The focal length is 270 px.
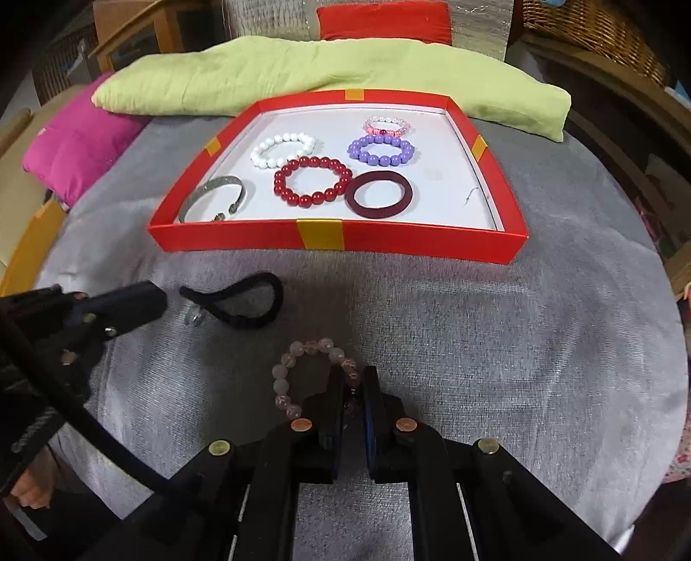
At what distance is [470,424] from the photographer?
11.3 cm

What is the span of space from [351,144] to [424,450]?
0.24 metres

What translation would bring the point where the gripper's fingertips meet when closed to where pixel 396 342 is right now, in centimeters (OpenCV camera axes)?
(2.3, -1.6, 0.5)

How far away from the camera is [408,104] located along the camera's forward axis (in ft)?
0.89

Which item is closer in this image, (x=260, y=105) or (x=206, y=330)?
(x=206, y=330)

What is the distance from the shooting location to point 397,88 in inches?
10.95

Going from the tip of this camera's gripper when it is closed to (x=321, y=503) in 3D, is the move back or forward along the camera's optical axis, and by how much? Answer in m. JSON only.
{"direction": "back", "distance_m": 0.029}

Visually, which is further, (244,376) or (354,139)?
(354,139)

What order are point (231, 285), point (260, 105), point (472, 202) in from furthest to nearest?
point (260, 105), point (472, 202), point (231, 285)

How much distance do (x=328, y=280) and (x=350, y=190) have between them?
74 millimetres

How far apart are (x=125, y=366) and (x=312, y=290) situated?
0.15 metres

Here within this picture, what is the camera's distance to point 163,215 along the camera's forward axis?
0.17 m

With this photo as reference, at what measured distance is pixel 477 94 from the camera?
0.26 metres

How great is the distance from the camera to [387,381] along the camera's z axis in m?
0.13

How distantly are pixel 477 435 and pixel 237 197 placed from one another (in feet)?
0.77

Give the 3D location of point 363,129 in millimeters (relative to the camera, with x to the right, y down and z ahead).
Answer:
(15, -188, 243)

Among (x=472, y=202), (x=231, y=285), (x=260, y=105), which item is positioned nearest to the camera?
(x=231, y=285)

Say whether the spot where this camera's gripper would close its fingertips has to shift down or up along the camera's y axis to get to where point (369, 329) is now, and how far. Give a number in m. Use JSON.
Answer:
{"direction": "up", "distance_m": 0.023}

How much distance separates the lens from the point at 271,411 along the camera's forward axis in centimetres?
12.1

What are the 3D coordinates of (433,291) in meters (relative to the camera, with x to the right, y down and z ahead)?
(0.048, -0.007, 0.148)

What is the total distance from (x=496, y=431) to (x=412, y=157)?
224mm

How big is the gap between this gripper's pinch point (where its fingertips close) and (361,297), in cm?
4.4

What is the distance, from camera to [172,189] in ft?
0.57

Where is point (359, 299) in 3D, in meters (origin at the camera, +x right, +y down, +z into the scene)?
(0.005, -0.002, 0.147)

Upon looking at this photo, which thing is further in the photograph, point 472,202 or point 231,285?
point 472,202

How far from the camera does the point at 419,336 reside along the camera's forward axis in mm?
135

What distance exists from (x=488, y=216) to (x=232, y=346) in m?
0.20
